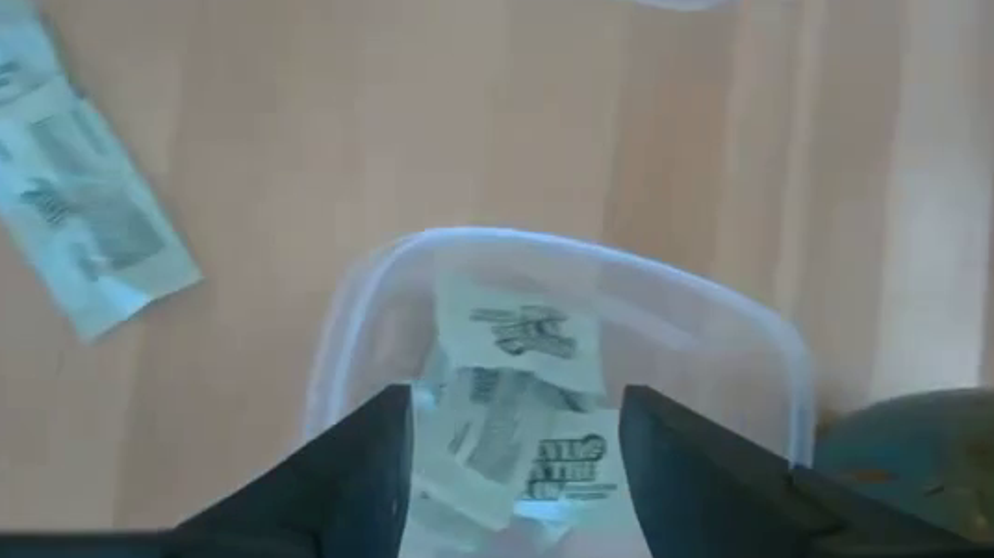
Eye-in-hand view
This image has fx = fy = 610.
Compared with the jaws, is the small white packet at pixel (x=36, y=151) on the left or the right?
left
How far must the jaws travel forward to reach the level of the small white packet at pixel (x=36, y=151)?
approximately 6.4 cm
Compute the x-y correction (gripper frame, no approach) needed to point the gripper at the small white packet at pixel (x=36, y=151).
left: 11.8 cm, up: 4.4 cm
